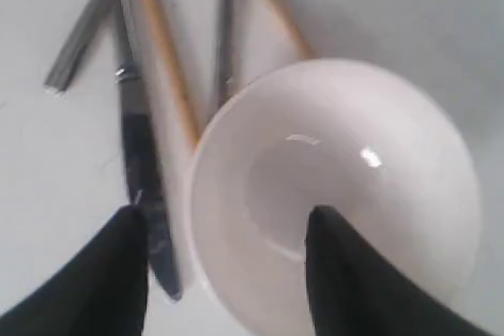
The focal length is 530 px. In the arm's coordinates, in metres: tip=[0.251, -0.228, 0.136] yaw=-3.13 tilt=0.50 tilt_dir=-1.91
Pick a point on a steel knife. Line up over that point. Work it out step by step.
Steel knife: at (142, 171)
Spot straight below the gripper: (189, 213)
Offset right in the image: about -0.015 m
Offset up in the image: about 0.014 m
Image right, in the arm's axes = (cos(yaw), sin(yaw)) = (cos(-3.13), sin(-3.13)) = (-1.000, -0.012)
Image up, in the arm's axes = (-sin(yaw), cos(yaw)) = (0.012, -1.000)
Move = offset right * image right + offset up * image up = -0.015 * (-1.000, -0.012) + 0.014 * (0.012, -1.000) = (0.015, -0.014) m
Target = tip + move = (0.251, -0.228) + (0.015, -0.014) = (0.266, -0.242) m
Length of the move = sqrt(0.015^2 + (-0.014)^2) = 0.021 m
Lined up to begin with (within 0.02 m)? 0.021 >= 0.02, so no
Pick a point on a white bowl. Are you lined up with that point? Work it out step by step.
White bowl: at (340, 193)
Spot straight below the gripper: (189, 213)
Offset right in the image: about 0.070 m
Offset up in the image: about 0.005 m
Image right, in the arm's axes = (cos(yaw), sin(yaw)) = (cos(-3.13), sin(-3.13)) = (-1.000, -0.012)
Image up, in the arm's axes = (-sin(yaw), cos(yaw)) = (0.012, -1.000)
Move = offset right * image right + offset up * image up = 0.070 * (-1.000, -0.012) + 0.005 * (0.012, -1.000) = (-0.070, -0.006) m
Target = tip + move = (0.251, -0.228) + (-0.070, -0.006) = (0.181, -0.234) m
Length of the move = sqrt((-0.070)^2 + (-0.006)^2) = 0.070 m
Lined up (within 0.02 m)? 0.070 >= 0.02, so no
